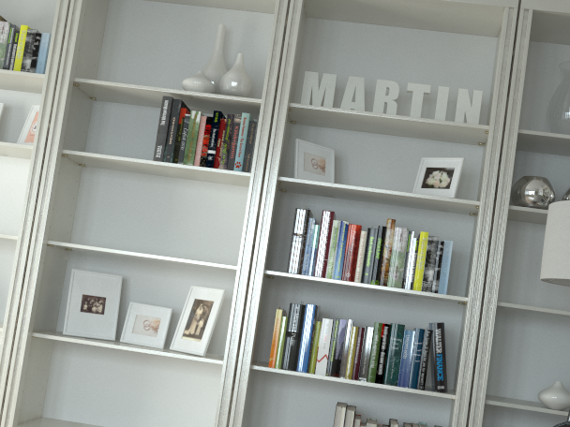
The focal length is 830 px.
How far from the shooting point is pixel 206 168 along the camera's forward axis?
363cm

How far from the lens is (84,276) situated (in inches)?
150

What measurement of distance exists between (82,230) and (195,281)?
0.60 meters

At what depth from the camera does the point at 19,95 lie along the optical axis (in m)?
4.11

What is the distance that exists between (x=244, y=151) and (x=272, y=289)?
679mm

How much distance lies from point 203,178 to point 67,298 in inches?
32.3

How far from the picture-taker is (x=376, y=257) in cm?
353

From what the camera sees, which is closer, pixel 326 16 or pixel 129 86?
pixel 129 86

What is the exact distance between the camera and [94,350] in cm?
391

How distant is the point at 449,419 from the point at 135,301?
1553 millimetres

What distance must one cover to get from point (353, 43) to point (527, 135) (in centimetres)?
95

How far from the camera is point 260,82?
4.00 m

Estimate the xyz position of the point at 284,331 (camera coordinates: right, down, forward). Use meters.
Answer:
(0.00, 0.50, 3.54)

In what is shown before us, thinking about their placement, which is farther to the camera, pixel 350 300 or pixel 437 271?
pixel 350 300

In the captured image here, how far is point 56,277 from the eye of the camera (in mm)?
3873

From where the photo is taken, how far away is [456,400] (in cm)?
335

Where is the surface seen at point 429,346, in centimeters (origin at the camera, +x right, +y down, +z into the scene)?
(61, 56, 345)

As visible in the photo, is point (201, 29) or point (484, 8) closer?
point (484, 8)

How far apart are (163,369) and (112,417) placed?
0.33 meters

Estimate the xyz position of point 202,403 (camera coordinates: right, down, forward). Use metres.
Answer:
(-0.38, 0.88, 3.83)

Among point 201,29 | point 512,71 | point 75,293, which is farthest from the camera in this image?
point 201,29

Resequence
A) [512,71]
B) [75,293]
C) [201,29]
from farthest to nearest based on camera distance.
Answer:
[201,29], [75,293], [512,71]

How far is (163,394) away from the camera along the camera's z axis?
12.6 feet
